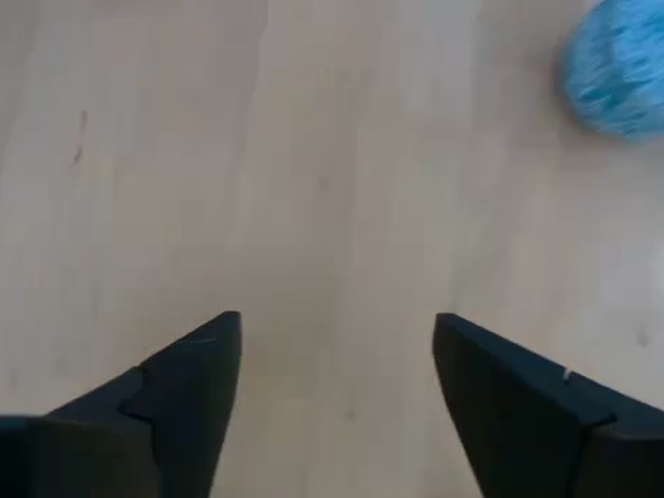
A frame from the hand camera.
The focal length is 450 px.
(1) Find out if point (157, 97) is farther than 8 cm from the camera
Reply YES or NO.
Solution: YES.
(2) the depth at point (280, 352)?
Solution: Estimated at 18.3 cm.
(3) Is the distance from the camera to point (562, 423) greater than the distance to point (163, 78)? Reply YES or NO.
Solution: NO.
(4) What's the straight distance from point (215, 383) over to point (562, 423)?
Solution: I'd say 5.7 cm.
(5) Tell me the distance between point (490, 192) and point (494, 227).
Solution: Best guess: 1.6 cm.
